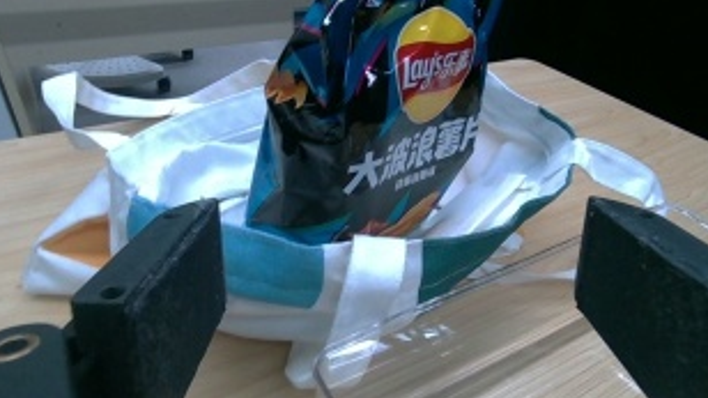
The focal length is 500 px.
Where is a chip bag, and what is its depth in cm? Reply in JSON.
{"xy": [375, 83], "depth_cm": 22.1}
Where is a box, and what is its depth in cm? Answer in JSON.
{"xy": [493, 389], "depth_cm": 27.8}
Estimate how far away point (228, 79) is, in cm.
52.5
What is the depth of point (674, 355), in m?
0.075
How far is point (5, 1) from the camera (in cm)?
115.2
